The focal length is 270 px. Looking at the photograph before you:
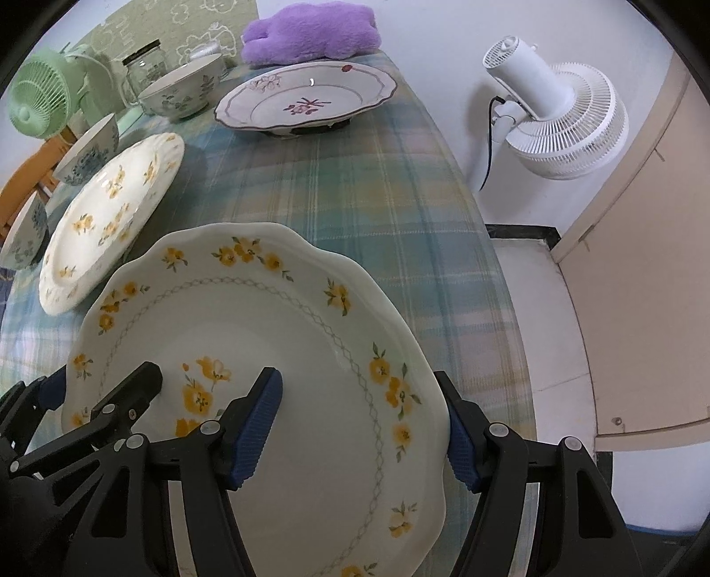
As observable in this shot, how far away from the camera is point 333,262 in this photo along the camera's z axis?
0.365 feet

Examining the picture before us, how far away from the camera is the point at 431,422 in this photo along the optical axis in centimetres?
8.5

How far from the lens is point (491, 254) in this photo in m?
0.152

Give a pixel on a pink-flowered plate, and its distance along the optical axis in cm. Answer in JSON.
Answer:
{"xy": [306, 97], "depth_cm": 23.1}

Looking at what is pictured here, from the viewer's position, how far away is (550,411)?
74.7 centimetres

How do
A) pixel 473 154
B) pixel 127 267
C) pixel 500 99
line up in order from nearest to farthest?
1. pixel 127 267
2. pixel 500 99
3. pixel 473 154

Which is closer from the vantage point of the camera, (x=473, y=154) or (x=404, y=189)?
(x=404, y=189)

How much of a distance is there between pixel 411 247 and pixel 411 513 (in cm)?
13.5

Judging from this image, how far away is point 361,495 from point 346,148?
229 mm

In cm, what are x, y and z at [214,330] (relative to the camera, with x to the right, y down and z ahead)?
(-7.3, 1.4, 13.1)

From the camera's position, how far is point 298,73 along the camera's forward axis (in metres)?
0.231

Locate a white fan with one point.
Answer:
[554,115]

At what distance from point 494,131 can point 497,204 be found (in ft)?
1.604

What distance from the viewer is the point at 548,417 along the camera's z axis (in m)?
0.740

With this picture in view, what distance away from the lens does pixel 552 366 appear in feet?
2.646

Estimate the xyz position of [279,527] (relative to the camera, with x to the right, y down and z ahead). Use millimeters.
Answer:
(-34, 104, 93)

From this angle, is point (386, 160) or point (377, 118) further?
point (377, 118)

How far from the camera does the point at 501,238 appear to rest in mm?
1009

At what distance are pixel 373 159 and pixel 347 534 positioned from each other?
0.233m
